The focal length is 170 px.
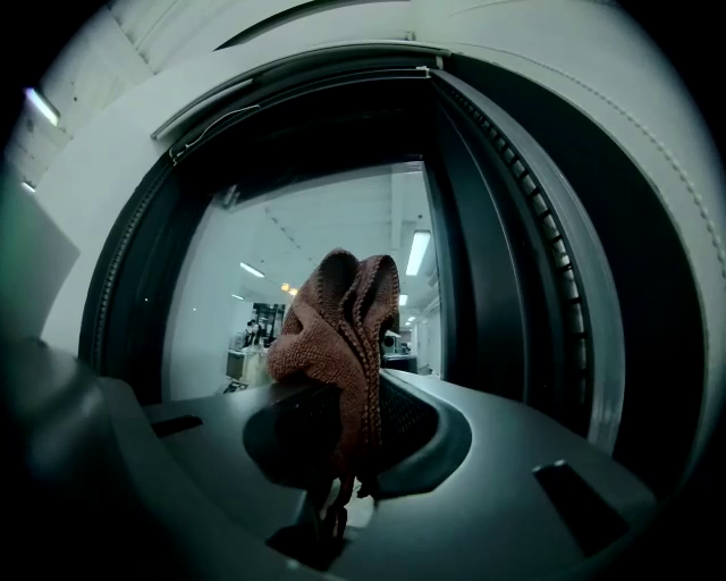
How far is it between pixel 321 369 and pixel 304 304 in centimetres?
3.9

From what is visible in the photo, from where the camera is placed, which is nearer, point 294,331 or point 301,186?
point 294,331

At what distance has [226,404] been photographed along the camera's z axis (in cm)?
4.5

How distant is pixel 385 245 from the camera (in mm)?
2589

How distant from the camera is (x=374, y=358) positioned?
0.292ft

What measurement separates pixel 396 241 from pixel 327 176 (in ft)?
6.155

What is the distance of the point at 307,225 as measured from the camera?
2.265 m

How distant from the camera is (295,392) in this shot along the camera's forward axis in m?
0.066

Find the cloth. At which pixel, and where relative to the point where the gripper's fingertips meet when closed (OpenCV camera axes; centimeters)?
[339, 330], offset (-0.6, -2.9, -1.6)

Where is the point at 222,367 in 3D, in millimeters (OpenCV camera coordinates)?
(-532, 305, 507)

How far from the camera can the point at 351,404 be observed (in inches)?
3.26

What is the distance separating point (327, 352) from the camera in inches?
3.19

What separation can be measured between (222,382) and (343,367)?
2.434ft

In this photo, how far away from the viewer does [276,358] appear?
0.078m

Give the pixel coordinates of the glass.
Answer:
(284, 262)

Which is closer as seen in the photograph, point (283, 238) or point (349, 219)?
point (349, 219)

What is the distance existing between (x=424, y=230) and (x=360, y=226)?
88.2 cm

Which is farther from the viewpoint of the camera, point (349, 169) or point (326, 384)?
point (349, 169)

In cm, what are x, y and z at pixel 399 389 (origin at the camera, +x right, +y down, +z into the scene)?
(1.8, 5.0, 7.5)
